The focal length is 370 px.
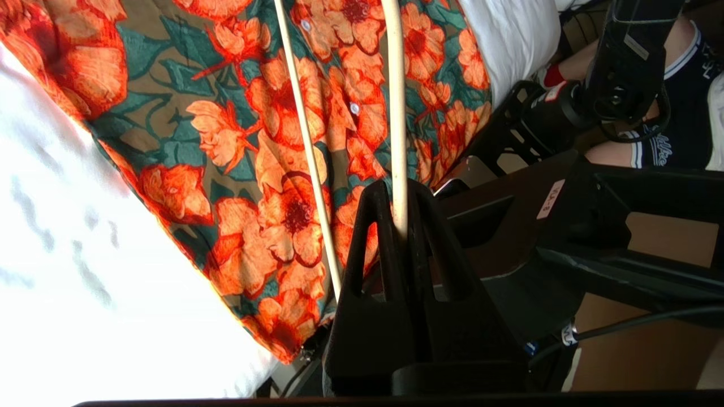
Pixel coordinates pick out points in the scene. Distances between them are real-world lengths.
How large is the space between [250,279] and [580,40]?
65.59 inches

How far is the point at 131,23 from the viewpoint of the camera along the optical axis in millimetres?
323

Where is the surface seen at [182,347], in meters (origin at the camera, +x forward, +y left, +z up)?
(0.336, 0.164, -0.128)

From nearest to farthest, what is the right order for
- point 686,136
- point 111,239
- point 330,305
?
point 111,239 → point 330,305 → point 686,136

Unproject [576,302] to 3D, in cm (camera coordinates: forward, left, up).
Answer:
(24.6, -14.6, -6.4)

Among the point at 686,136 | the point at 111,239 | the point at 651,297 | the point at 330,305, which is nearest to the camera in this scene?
the point at 651,297

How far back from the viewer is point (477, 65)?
55.1cm

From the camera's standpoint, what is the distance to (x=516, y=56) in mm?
626

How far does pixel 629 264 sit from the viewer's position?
0.209 metres

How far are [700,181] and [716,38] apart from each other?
1363 mm

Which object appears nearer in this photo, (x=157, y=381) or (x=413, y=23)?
(x=157, y=381)

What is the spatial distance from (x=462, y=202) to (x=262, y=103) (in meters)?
0.241

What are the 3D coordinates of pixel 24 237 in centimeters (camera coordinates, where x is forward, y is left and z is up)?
(28.0, 25.7, -2.2)

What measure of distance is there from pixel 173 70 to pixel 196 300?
0.215 metres

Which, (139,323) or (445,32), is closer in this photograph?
(139,323)

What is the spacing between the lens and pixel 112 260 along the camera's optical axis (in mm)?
310

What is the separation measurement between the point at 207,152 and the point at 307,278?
16.7cm

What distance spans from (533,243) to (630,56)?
0.338m

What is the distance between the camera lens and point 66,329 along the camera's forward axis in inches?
11.44

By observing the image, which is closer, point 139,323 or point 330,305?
point 139,323

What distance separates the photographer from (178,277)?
33.5 cm

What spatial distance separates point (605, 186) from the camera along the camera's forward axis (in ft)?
0.874

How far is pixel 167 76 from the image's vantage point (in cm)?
33.8
